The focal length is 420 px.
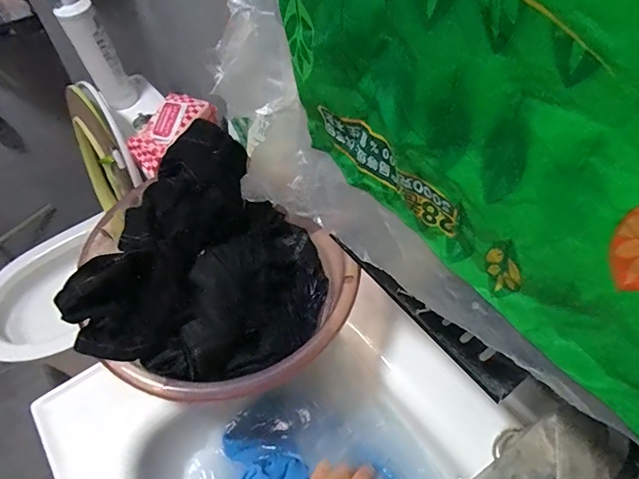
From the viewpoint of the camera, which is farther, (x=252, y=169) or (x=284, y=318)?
(x=284, y=318)

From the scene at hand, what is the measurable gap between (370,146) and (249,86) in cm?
12.7

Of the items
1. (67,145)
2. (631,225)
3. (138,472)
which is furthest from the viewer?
(67,145)

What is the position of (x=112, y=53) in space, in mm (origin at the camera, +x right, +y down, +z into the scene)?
(-497, -447, 1002)

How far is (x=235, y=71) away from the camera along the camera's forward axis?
335 mm

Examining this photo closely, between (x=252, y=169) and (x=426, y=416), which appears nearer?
(x=252, y=169)

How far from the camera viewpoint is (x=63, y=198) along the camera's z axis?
147.1 centimetres

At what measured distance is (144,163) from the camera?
2.760 ft

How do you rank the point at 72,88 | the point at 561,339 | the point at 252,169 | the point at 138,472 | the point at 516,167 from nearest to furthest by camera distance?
1. the point at 516,167
2. the point at 561,339
3. the point at 252,169
4. the point at 138,472
5. the point at 72,88

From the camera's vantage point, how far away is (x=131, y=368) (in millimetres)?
431

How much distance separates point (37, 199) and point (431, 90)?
1.630 metres

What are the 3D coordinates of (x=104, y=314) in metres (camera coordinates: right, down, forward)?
(-0.222, 0.077, 0.430)

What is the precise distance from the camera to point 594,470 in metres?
0.329

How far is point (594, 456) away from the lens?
1.095ft

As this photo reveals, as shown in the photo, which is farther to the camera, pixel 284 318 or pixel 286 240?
pixel 286 240

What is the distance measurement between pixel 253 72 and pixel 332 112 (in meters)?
0.087

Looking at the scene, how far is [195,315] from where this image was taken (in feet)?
1.603

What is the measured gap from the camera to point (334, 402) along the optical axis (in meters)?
0.572

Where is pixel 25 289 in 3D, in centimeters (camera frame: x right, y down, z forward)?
(-81.0, 13.7, 114.7)

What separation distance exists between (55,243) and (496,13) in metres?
1.299

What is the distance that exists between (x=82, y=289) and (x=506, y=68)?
17.09 inches

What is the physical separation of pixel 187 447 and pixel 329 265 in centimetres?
31.4

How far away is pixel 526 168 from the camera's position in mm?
174
